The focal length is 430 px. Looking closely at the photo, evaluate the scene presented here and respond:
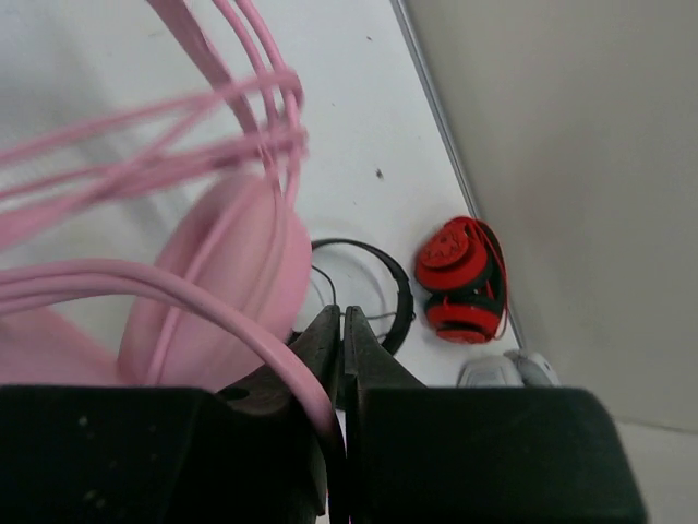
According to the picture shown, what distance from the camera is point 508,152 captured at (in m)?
0.599

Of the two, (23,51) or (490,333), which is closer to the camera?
(23,51)

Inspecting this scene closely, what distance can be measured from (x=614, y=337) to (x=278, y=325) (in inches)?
25.09

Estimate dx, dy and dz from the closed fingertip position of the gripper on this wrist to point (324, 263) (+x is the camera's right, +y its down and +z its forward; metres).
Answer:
(-0.030, -0.014, 0.296)

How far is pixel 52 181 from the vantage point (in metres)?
0.283

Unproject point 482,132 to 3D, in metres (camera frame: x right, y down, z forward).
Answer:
(0.177, -0.180, 0.609)

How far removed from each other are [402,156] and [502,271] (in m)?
0.190

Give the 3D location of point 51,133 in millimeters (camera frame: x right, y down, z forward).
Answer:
(-208, -85, 287)

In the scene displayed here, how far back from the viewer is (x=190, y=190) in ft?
1.159

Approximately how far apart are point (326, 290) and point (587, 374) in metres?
0.517

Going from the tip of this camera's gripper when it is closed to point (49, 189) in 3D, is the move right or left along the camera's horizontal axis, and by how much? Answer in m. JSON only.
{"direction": "left", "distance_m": 0.202}

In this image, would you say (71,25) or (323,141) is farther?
(323,141)

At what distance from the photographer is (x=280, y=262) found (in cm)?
17.2

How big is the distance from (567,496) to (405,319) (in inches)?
17.09

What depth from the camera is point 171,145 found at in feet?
1.099

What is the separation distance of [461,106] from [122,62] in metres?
0.440

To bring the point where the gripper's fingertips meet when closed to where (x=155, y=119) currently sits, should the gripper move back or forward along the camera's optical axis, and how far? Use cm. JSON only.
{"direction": "forward", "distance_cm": 18.1}

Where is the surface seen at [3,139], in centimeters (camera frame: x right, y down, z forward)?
(-22.8, -7.7, 27.2)

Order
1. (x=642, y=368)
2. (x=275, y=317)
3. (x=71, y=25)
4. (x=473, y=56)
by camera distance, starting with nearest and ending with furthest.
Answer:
(x=275, y=317)
(x=71, y=25)
(x=473, y=56)
(x=642, y=368)

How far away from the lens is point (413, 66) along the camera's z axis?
1.840 ft

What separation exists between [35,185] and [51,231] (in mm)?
32

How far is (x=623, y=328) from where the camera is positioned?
0.623m

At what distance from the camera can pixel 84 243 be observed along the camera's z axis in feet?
0.986

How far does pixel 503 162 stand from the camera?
2.009 feet

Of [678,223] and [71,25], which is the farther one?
[678,223]

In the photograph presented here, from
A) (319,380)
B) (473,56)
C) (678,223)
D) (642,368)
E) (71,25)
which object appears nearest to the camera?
(319,380)

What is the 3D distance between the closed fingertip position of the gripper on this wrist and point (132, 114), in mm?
269
